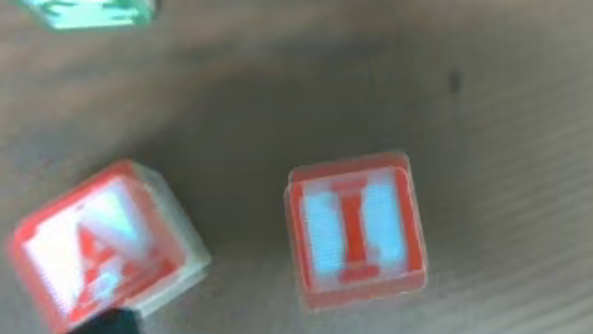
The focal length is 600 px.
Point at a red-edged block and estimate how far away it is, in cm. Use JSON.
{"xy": [360, 261], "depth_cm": 13.9}
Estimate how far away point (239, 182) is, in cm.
17.0
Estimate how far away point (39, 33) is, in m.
0.173
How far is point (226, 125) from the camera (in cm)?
17.3
